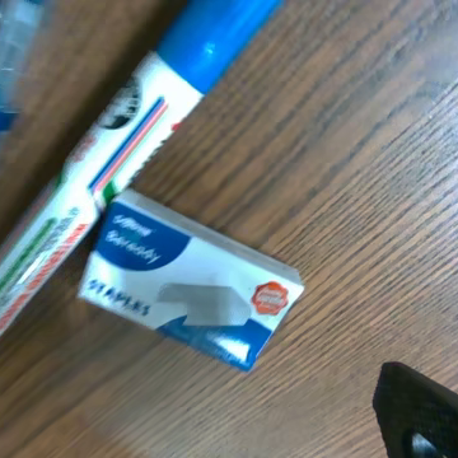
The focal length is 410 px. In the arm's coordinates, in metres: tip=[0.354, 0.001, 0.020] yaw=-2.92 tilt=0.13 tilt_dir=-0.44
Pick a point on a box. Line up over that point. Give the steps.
Box: pixel (174, 277)
Spot straight below the gripper: (189, 338)
Error right in the image ≈ -0.004 m
Error up in the image ≈ 0.018 m
Image right, in the arm's axes = (cos(yaw), sin(yaw)) = (cos(-2.92), sin(-2.92)) = (-0.976, -0.220)
Image up, in the arm's axes = (-sin(yaw), cos(yaw)) = (0.220, -0.976)
Move = error right × image right + error up × image up = -0.004 × (-0.976, -0.220) + 0.018 × (0.220, -0.976) = (0.008, -0.017) m
Target = tip + move = (0.354, 0.001) + (0.008, -0.017) = (0.362, -0.016) m
Length of the move = √(0.008² + (-0.017)²) = 0.019 m
Lined up before the move (within 0.02 m)? 0.019 < 0.02, so yes
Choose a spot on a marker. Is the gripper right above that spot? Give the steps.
Marker: pixel (216, 26)
Spot straight below the gripper: (189, 338)
Error right in the image ≈ 0.005 m
Error up in the image ≈ 0.076 m
Image right, in the arm's axes = (cos(yaw), sin(yaw)) = (cos(-2.92), sin(-2.92)) = (-0.976, -0.220)
Image up, in the arm's axes = (-sin(yaw), cos(yaw)) = (0.220, -0.976)
Move = error right × image right + error up × image up = 0.005 × (-0.976, -0.220) + 0.076 × (0.220, -0.976) = (0.012, -0.075) m
Target = tip + move = (0.354, 0.001) + (0.012, -0.075) = (0.366, -0.074) m
Length of the move = √(0.012² + (-0.075)²) = 0.076 m
Lined up (within 0.02 m)? 0.076 ≥ 0.02, so no
